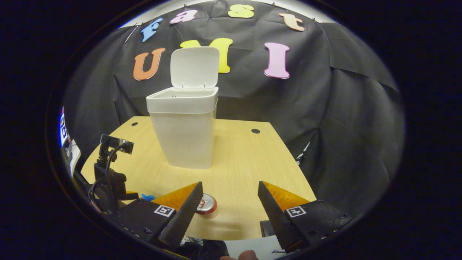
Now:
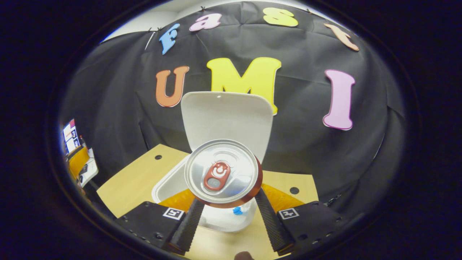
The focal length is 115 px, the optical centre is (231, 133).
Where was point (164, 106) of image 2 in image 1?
[140, 80]
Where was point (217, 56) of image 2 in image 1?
[188, 39]
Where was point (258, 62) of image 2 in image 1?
[216, 41]
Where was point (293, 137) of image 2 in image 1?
[243, 87]
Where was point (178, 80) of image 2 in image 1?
[155, 58]
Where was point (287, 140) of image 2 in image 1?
[239, 90]
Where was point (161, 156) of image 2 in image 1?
[137, 123]
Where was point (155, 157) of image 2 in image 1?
[131, 124]
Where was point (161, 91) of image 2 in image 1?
[138, 69]
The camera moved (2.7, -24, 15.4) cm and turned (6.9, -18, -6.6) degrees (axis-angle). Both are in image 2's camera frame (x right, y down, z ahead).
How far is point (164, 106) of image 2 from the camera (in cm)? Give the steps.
In image 1: (140, 80)
Lens distortion: too large to triangulate
Estimated depth ≈ 64.9 cm
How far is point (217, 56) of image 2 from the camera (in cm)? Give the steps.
In image 1: (188, 39)
Lens distortion: too large to triangulate
Estimated depth ≈ 44.9 cm
